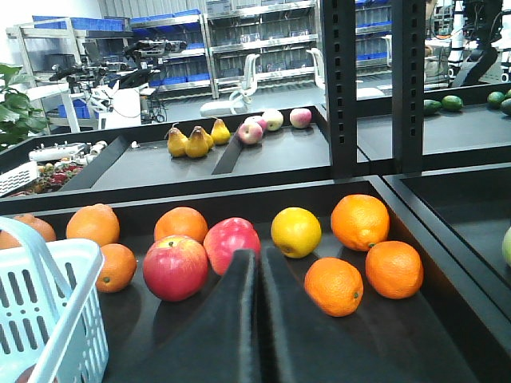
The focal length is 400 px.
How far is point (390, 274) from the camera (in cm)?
52.2
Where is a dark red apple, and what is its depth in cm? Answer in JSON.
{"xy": [235, 233], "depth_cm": 59.7}
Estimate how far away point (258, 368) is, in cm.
21.5
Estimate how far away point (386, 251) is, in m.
0.54
